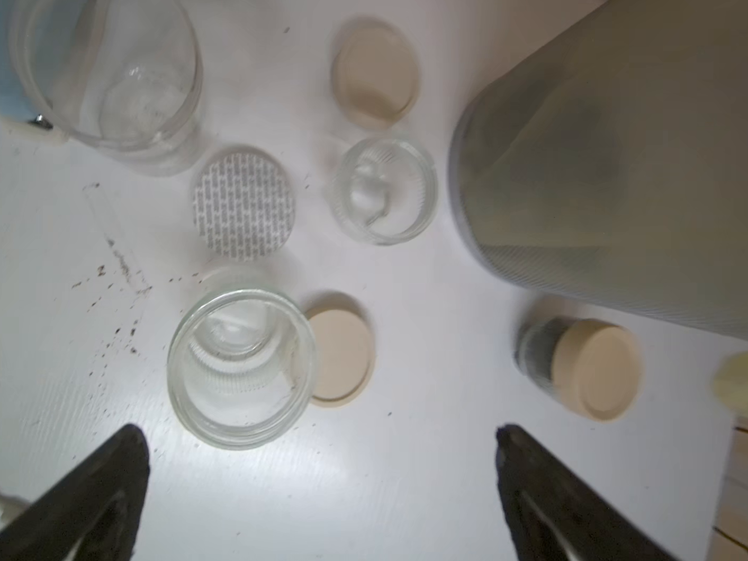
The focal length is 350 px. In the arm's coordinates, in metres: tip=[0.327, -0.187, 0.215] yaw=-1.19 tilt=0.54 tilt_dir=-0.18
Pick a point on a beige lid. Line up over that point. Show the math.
Beige lid: at (597, 358)
Going straight down, the gripper lands at: (246, 304)
Error right in the image ≈ 0.288 m
Error up in the image ≈ -0.047 m
Image right, in the arm's axes = (cos(yaw), sin(yaw)) = (cos(-1.19), sin(-1.19)) = (0.372, -0.928)
Image up, in the arm's axes = (-sin(yaw), cos(yaw)) = (0.928, 0.372)
Move = error right * image right + error up * image up = 0.288 * (0.372, -0.928) + (-0.047) * (0.928, 0.372) = (0.064, -0.285) m
New position = tip + move = (0.327, -0.187) + (0.064, -0.285) = (0.391, -0.472) m
Distance to move = sqrt(0.064^2 + (-0.285)^2) = 0.292 m
Lined up already (within 0.02 m)? 0.292 >= 0.02, so no
